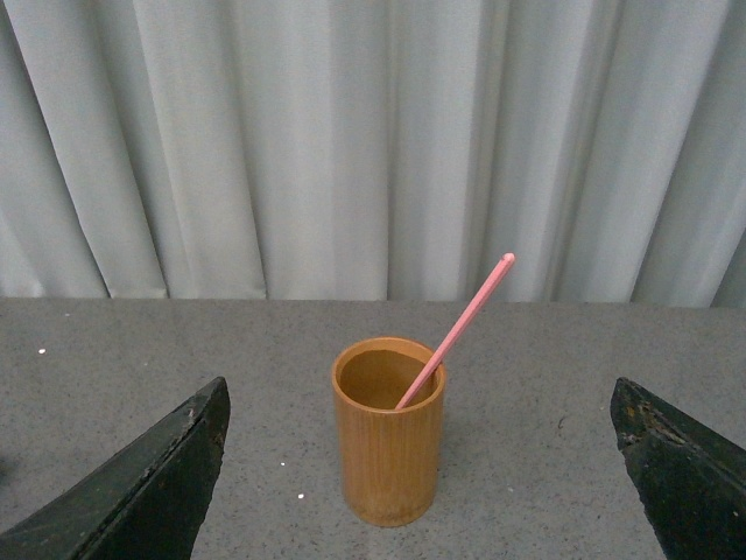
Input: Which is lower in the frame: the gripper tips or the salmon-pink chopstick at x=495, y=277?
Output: The gripper tips
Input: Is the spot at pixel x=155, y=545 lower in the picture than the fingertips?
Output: Yes
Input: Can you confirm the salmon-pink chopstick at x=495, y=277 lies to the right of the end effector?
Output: Yes
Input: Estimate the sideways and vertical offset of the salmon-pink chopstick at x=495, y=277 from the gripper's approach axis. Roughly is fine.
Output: Right 3 inches, down 3 inches
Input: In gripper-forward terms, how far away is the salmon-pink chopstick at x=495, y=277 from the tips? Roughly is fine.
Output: Approximately 7 inches
